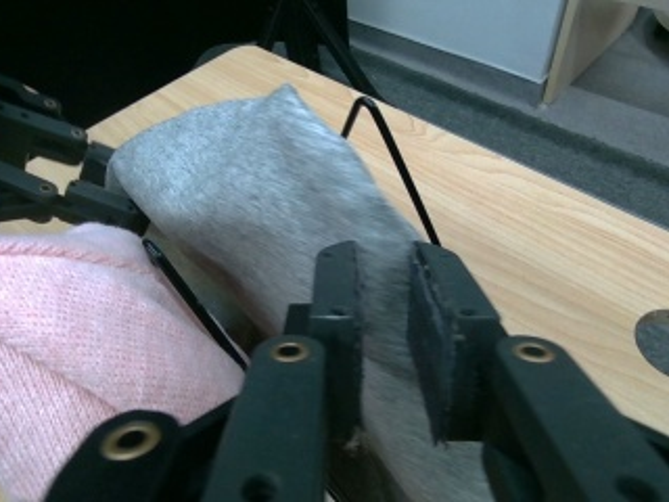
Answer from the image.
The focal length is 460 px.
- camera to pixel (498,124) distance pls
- Looks like 1.33m.
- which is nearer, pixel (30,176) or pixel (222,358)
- Pixel (222,358) is closest.
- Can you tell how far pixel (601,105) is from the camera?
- Somewhere near 1.31m.
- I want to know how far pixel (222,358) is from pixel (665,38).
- Estimated: 1.91m.
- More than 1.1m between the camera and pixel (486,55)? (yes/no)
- Yes.
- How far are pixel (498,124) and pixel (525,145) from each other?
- About 0.12m apart.
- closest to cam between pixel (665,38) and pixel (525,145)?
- Closer: pixel (525,145)
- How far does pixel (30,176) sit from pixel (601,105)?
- It comes to 1.49m.
